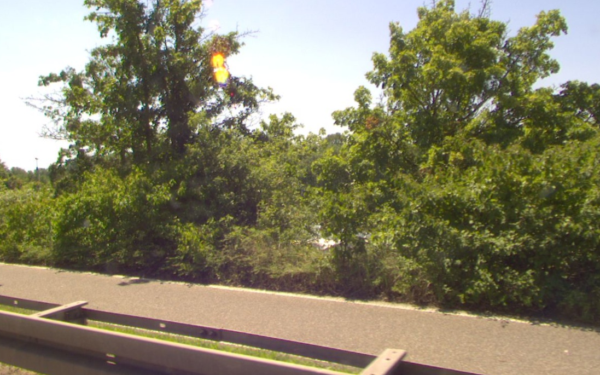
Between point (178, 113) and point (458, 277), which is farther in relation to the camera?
point (178, 113)

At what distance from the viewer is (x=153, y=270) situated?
25.6 ft

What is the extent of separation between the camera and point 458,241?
5651 millimetres

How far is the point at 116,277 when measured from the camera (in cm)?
767

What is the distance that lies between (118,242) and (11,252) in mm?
2400

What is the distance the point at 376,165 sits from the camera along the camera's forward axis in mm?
8787

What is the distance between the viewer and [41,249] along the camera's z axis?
921 cm

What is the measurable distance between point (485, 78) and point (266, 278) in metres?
3.92

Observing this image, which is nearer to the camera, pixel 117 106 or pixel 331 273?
pixel 331 273

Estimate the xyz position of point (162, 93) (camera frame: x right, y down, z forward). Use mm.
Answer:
(-2761, -1794, 10531)

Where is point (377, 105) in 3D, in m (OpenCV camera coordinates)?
(1.29, -1.32, 9.22)

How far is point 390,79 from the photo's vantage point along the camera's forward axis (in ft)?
28.9

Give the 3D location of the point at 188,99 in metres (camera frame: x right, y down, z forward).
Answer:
(-2.21, -1.67, 10.46)

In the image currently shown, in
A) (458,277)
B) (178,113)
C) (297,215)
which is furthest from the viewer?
(178,113)

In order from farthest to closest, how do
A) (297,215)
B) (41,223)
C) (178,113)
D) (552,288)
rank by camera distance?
(178,113) → (41,223) → (297,215) → (552,288)

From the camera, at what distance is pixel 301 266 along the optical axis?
6581mm

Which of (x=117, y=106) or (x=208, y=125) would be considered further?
(x=117, y=106)

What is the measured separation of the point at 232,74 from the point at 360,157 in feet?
10.4

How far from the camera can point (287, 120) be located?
10.7 meters

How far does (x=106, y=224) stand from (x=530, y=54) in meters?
7.13

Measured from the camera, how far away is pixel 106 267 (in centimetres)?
823

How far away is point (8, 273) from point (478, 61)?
25.7 ft

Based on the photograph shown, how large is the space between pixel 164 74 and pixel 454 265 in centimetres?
670
